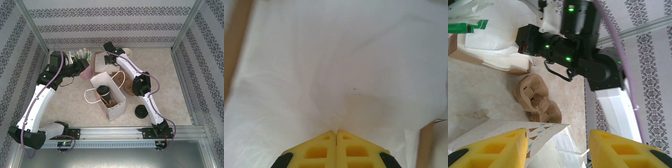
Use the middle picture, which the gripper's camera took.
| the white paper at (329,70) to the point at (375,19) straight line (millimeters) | 68 |
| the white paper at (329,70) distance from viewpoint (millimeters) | 140 |
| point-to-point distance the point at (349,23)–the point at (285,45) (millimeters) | 71 |
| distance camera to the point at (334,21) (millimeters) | 144 |
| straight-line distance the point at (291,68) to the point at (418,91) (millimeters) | 128 |
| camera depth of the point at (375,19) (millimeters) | 137 |
